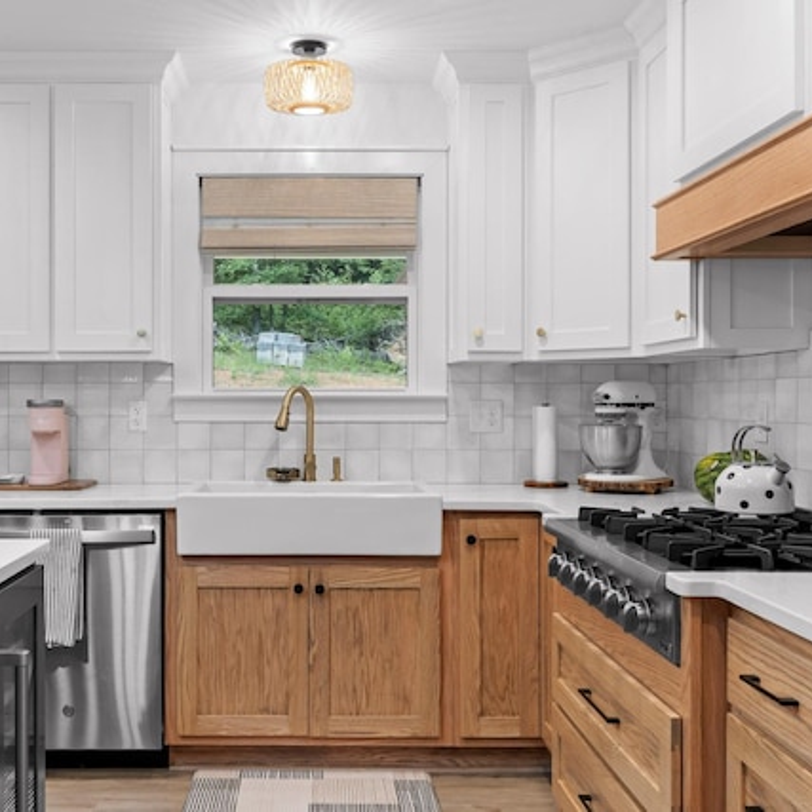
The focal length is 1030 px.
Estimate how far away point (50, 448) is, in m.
3.697
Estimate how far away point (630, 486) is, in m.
3.412
